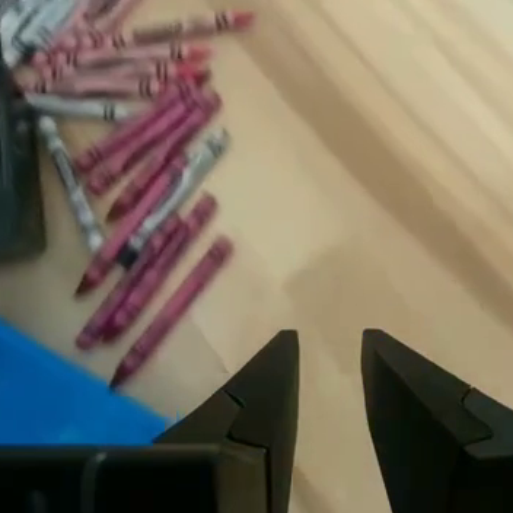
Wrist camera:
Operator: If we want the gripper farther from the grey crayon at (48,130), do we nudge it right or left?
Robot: right
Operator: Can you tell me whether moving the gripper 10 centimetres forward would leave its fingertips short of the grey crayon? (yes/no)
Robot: yes
